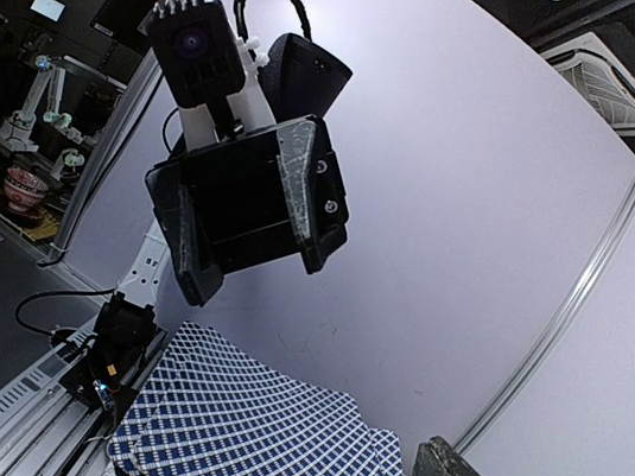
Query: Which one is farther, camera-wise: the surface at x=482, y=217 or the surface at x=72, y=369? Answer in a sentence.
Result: The surface at x=482, y=217 is deeper.
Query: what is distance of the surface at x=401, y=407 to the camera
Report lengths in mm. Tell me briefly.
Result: Looks like 842 millimeters.
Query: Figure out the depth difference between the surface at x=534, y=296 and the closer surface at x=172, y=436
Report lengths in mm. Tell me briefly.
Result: About 728 millimeters.
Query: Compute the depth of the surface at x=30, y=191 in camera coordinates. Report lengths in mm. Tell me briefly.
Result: 767 millimeters, roughly.
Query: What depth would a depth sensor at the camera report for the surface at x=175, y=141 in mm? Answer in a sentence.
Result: I'd say 724 millimeters.
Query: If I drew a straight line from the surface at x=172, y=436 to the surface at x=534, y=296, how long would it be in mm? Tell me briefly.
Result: About 896 millimeters, straight-line.
